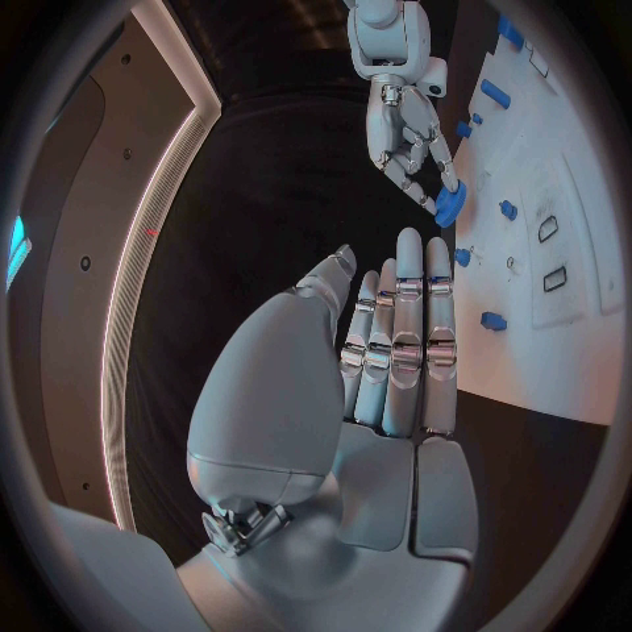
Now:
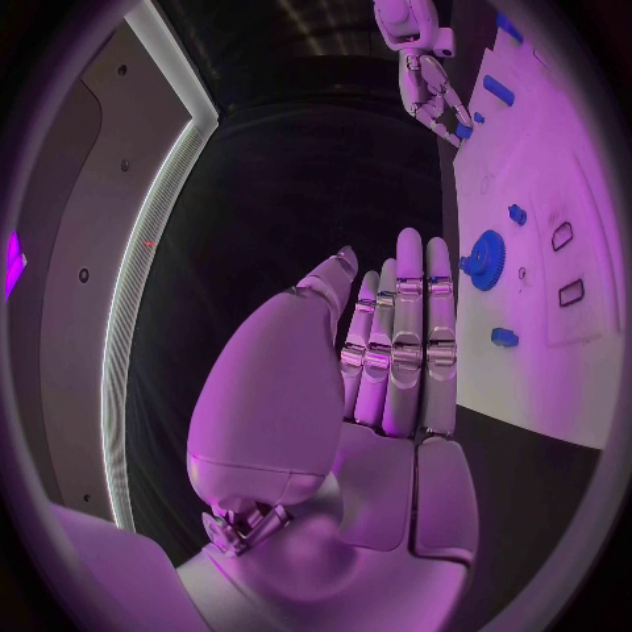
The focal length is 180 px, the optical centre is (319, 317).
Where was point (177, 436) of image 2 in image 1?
[177, 422]
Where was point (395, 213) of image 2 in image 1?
[396, 207]
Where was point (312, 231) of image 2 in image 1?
[314, 221]
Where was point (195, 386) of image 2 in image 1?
[197, 372]
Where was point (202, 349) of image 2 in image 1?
[204, 336]
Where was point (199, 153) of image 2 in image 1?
[201, 143]
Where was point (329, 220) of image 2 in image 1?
[331, 212]
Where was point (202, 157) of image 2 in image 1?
[204, 147]
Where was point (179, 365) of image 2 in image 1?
[181, 352]
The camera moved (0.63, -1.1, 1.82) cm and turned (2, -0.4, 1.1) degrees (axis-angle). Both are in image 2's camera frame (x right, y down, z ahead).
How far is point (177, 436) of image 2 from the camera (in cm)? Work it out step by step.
Same point in image 1: (177, 422)
Lens distortion: too large to triangulate
Depth ≈ 62.0 cm
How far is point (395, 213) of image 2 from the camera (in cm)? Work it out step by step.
Same point in image 1: (396, 207)
Lens distortion: too large to triangulate
Depth ≈ 56.0 cm
